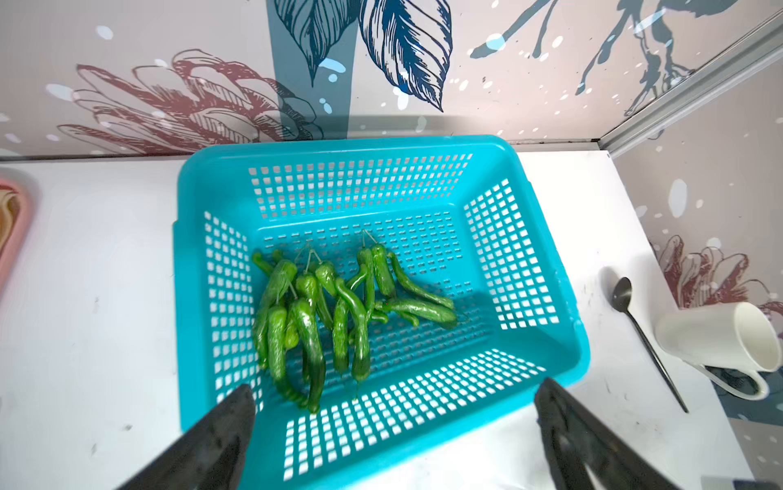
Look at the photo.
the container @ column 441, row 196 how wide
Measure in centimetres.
35.7 cm
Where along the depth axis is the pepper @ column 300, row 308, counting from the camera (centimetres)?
26.4 cm
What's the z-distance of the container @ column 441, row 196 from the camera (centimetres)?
38.8 cm
